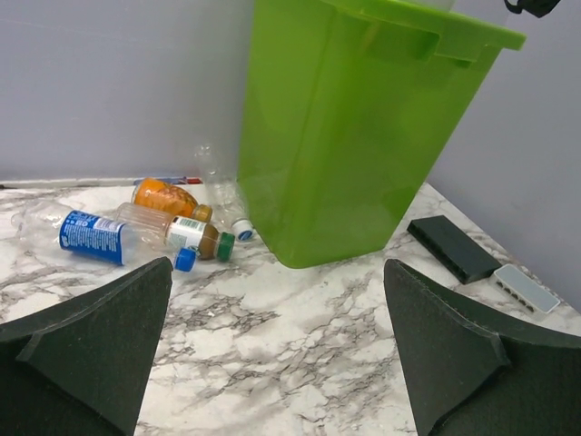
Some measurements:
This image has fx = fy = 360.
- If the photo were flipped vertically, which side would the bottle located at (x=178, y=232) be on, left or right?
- left
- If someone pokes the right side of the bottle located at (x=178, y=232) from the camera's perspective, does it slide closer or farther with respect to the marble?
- farther
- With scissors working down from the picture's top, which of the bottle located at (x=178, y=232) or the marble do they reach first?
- the bottle
